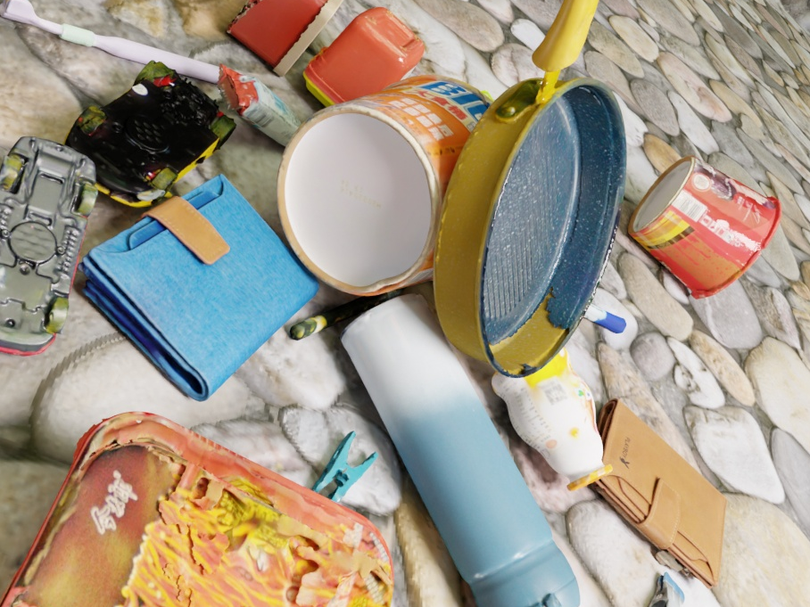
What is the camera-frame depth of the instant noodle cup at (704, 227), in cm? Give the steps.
Edge pixels: (658, 176), (752, 265)
Actual size across the line of sight ≈ 14.4 cm
Apparent size = √((752 - 658)² + (265 - 176)²) = 129 px
Focal length ≈ 820 px
Distance from the camera = focal length · actual size / apparent size = 820 · 14.4 / 129 = 91.5 cm
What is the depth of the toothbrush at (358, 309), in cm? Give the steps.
Edge pixels: (287, 335), (416, 287)
Actual size across the line of sight ≈ 10.1 cm
Apparent size = √((416 - 287)² + (335 - 287)²) = 138 px
Distance from the camera = focal length · actual size / apparent size = 820 · 10.1 / 138 = 60.0 cm
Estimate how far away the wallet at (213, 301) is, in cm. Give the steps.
Edge pixels: (137, 222), (258, 348)
Actual size across the line of sight ≈ 10.7 cm
Apparent size = √((258 - 137)² + (348 - 222)²) = 175 px
Distance from the camera = focal length · actual size / apparent size = 820 · 10.7 / 175 = 50.1 cm
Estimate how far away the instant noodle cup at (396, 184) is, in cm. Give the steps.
Edge pixels: (383, 90), (383, 294)
Actual size across the line of sight ≈ 13.8 cm
Apparent size = 294 - 90 = 204 px
Distance from the camera = focal length · actual size / apparent size = 820 · 13.8 / 204 = 55.5 cm
